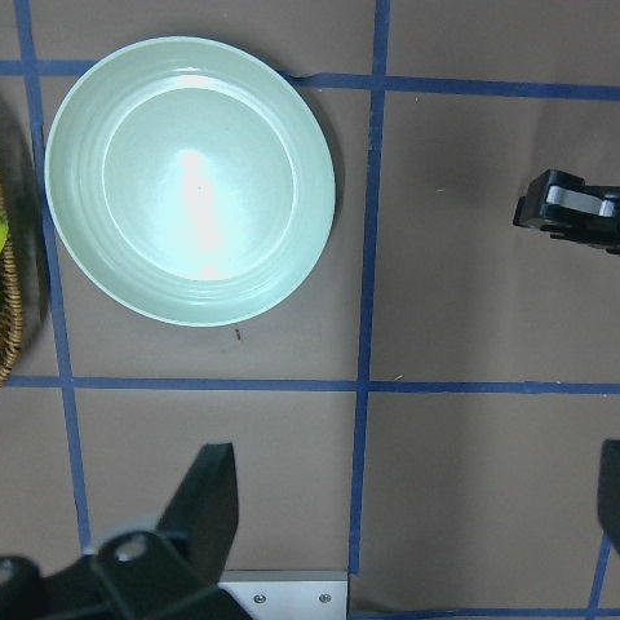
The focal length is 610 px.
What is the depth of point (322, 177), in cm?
42.5
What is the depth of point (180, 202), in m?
0.436
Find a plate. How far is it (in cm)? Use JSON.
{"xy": [189, 173], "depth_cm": 43.1}
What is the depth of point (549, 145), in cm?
44.6
